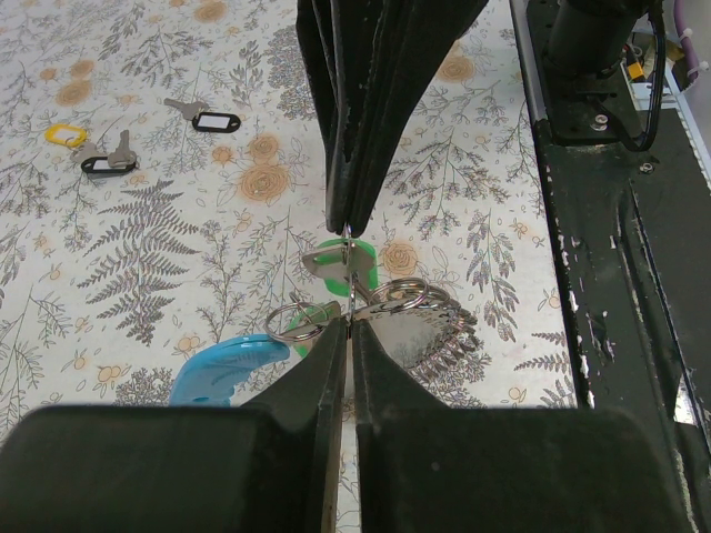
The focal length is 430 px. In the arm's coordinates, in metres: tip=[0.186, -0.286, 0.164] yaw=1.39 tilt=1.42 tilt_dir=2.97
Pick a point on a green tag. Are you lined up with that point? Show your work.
Green tag: at (368, 268)
Spot straight below the gripper: (374, 419)
Offset right in the picture ~ 0.008 m
Offset up in the picture ~ 0.019 m
Picture right, in the arm's axes = (cos(yaw), sin(yaw)) = (cos(1.39), sin(1.39)) = (0.180, 0.984)
Picture up, in the arm's axes = (-sin(yaw), cos(yaw)) = (-0.984, 0.180)
Move = offset right * picture right + offset up * picture up = 0.008 * (0.180, 0.984) + 0.019 * (-0.984, 0.180) = (-0.017, 0.011) m
Goal = tip + move = (0.186, -0.286) + (-0.017, 0.011) = (0.169, -0.275) m
Length of the move = sqrt((-0.017)**2 + 0.011**2) = 0.02025 m
Lined up (within 0.02 m)? 0.02025 >= 0.02, so no
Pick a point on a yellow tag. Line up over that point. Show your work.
Yellow tag: at (63, 136)
Spot straight below the gripper: (374, 419)
Offset right in the picture ~ -0.301 m
Offset up in the picture ~ 0.275 m
Picture right, in the arm's axes = (cos(yaw), sin(yaw)) = (cos(1.39), sin(1.39)) = (0.180, 0.984)
Picture up, in the arm's axes = (-sin(yaw), cos(yaw)) = (-0.984, 0.180)
Move = offset right * picture right + offset up * picture up = -0.301 * (0.180, 0.984) + 0.275 * (-0.984, 0.180) = (-0.325, -0.247) m
Goal = tip + move = (0.186, -0.286) + (-0.325, -0.247) = (-0.139, -0.533) m
Length of the move = sqrt((-0.325)**2 + (-0.247)**2) = 0.408 m
Already lined up (within 0.02 m)? 0.408 >= 0.02, so no
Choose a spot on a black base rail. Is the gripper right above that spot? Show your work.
Black base rail: at (622, 278)
Spot straight below the gripper: (374, 419)
Offset right in the picture ~ 0.179 m
Offset up in the picture ~ 0.091 m
Picture right, in the arm's axes = (cos(yaw), sin(yaw)) = (cos(1.39), sin(1.39)) = (0.180, 0.984)
Picture up, in the arm's axes = (-sin(yaw), cos(yaw)) = (-0.984, 0.180)
Move = offset right * picture right + offset up * picture up = 0.179 * (0.180, 0.984) + 0.091 * (-0.984, 0.180) = (-0.057, 0.193) m
Goal = tip + move = (0.186, -0.286) + (-0.057, 0.193) = (0.129, -0.093) m
Length of the move = sqrt((-0.057)**2 + 0.193**2) = 0.201 m
Lined up (within 0.02 m)? 0.201 >= 0.02, so no
